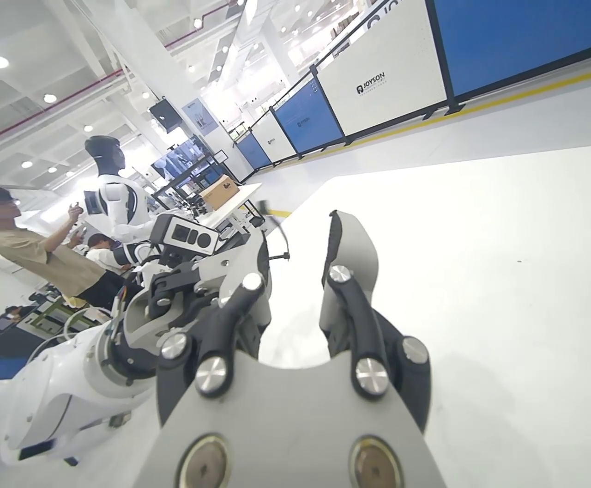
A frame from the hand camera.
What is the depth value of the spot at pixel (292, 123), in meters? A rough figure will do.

3.52 m from the camera.

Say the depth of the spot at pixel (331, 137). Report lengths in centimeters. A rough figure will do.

Looks like 316 cm.

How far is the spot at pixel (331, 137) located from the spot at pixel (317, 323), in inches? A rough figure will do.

I'd say 130 in.

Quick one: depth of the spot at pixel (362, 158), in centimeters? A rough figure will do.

That's 231 cm.

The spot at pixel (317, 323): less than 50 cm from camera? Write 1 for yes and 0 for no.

1

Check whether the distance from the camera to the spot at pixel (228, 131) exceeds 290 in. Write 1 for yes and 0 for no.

0

